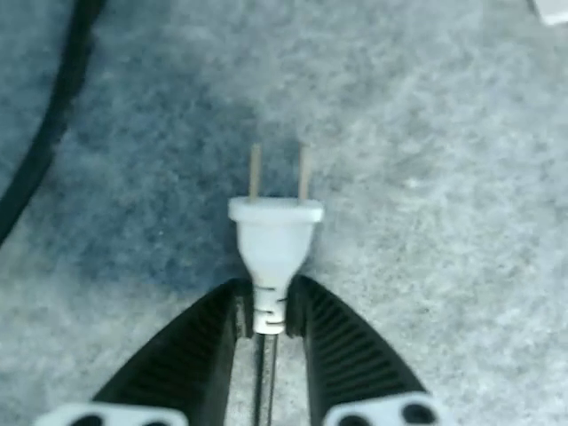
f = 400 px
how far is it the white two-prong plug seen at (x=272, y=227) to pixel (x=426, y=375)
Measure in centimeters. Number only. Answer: 7.2
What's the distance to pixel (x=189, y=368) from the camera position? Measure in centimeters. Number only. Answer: 8.7
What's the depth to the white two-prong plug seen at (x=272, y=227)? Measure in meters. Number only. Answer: 0.100
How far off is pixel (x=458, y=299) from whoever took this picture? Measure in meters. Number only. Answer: 0.121
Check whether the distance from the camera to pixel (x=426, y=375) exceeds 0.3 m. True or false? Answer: false
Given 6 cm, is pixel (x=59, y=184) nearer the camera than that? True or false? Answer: false
